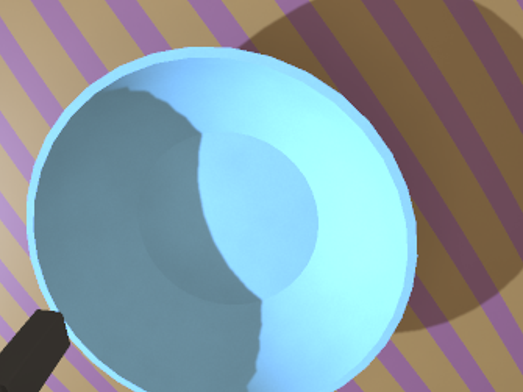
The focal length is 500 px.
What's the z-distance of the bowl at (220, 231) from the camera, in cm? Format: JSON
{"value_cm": 18.6}
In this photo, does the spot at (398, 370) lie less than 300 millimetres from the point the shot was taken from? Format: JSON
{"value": true}
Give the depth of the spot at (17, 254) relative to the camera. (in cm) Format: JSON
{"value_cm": 20.4}
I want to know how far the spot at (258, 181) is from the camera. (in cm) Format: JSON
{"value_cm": 17.9}
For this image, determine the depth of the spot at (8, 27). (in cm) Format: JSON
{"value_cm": 17.5}
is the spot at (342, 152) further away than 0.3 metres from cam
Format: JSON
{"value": false}
